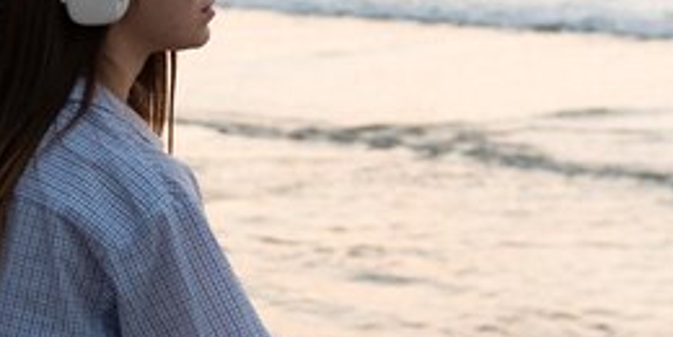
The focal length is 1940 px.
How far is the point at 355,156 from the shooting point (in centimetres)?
991

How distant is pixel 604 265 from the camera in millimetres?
7241

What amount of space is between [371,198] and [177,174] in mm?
6509

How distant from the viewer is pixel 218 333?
2260 mm

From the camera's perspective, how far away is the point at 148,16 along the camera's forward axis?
2.36 metres

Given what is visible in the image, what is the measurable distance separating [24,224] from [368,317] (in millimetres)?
4257

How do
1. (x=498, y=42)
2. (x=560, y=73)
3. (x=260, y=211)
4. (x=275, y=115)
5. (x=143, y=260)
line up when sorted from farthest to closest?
(x=498, y=42) > (x=560, y=73) > (x=275, y=115) > (x=260, y=211) > (x=143, y=260)

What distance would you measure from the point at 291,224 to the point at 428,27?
377 inches

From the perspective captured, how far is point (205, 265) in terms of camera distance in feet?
7.33

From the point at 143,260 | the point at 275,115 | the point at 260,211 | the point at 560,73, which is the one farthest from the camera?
the point at 560,73

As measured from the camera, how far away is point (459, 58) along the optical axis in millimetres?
14824

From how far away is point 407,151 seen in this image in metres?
10.1

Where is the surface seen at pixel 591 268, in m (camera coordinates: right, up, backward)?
(0.95, -0.37, -7.21)

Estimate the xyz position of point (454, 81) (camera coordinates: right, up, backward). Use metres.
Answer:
(0.80, 0.59, -13.21)

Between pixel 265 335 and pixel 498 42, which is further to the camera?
pixel 498 42

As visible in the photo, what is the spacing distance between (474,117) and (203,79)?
249 cm

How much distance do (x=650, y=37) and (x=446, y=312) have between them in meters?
10.2

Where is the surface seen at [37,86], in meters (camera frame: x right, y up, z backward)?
(-0.35, 0.10, -2.28)

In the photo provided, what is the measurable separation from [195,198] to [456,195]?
656cm

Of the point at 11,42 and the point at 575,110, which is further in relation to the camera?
the point at 575,110

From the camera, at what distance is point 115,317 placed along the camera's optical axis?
7.55 feet

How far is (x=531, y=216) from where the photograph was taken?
824cm

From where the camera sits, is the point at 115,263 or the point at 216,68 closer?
the point at 115,263
